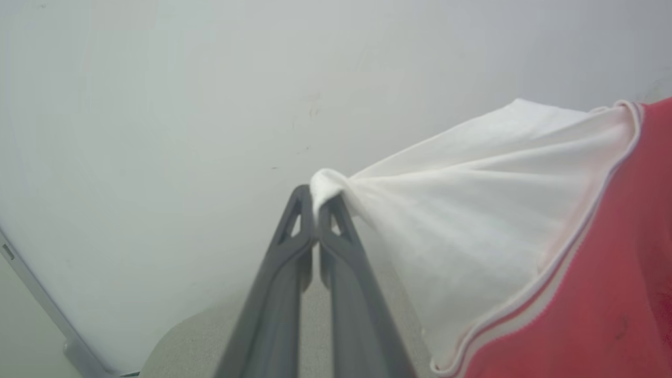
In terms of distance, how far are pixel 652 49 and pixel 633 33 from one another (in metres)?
0.06

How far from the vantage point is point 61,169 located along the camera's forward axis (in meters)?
0.61

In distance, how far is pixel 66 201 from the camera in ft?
2.11

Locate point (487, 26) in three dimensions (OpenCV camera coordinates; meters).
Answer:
(0.282, -0.303, 0.579)

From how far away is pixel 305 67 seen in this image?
1.897 feet

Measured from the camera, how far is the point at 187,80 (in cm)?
56.7

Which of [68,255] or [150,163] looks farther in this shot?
[68,255]

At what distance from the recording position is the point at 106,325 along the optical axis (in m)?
0.80

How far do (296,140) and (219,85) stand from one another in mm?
176

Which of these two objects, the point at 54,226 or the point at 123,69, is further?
the point at 54,226

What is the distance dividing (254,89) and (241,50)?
0.235 feet

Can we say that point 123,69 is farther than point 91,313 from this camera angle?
No

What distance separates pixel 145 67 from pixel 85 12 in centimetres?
12.9

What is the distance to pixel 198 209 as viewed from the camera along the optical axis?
67.7cm

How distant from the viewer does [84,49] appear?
1.734 ft

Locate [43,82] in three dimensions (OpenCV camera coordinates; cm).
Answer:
(-54.0, -19.6, 54.4)

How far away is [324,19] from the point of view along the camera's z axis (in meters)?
0.55

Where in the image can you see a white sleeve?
(465, 207)
